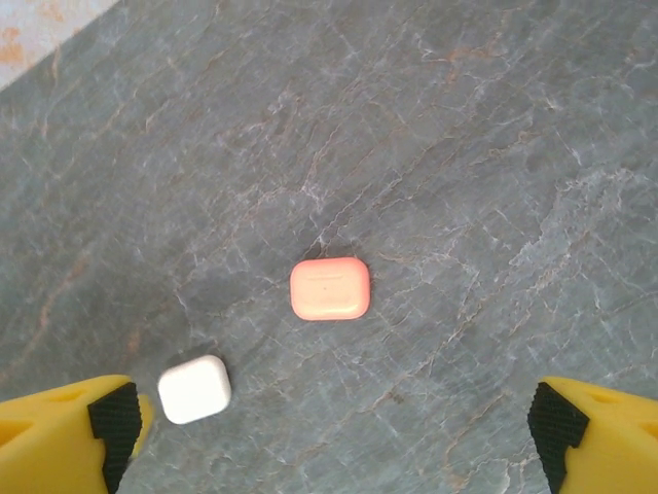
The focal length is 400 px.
Depth reading at the spot at pixel (8, 139) (mm)? No need to be exact.

444 millimetres

The spot at pixel (621, 457) — depth (mm)? No need to be exact.

65 millimetres

How do the spot at pixel (52, 292) and the spot at pixel (598, 55) compare, which is closer to the camera?

the spot at pixel (598, 55)

